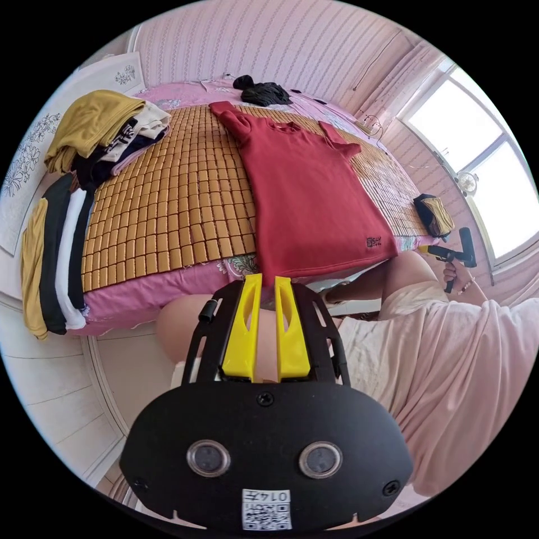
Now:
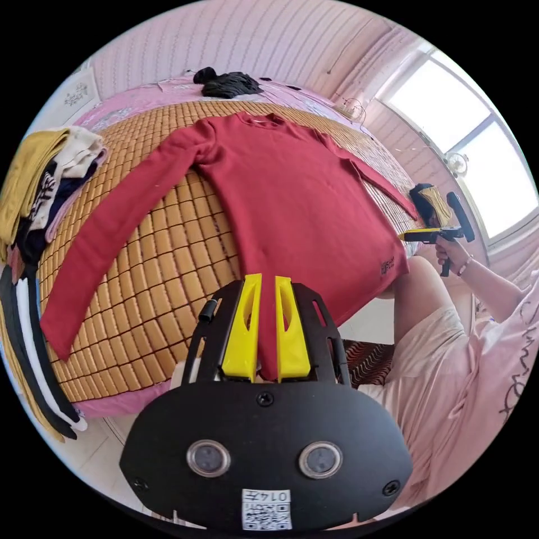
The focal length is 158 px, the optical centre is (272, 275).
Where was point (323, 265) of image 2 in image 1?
[315, 224]
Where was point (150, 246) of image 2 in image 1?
[196, 192]
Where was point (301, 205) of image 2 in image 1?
[304, 186]
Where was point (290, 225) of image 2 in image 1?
[294, 196]
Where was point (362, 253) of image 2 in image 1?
[350, 225]
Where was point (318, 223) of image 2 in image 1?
[315, 198]
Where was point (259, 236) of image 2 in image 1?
[271, 198]
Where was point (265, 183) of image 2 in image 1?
[279, 169]
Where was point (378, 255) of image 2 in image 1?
[365, 231]
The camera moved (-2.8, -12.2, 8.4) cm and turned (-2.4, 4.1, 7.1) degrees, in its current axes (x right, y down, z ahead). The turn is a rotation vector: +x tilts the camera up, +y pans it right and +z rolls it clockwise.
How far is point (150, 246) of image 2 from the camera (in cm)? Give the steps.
Match in image 1: (196, 192)
Lens distortion: too large to triangulate
Estimated depth ≈ 18.3 cm
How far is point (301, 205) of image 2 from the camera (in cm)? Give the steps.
Match in image 1: (304, 186)
Lens distortion: too large to triangulate
Estimated depth ≈ 27.9 cm
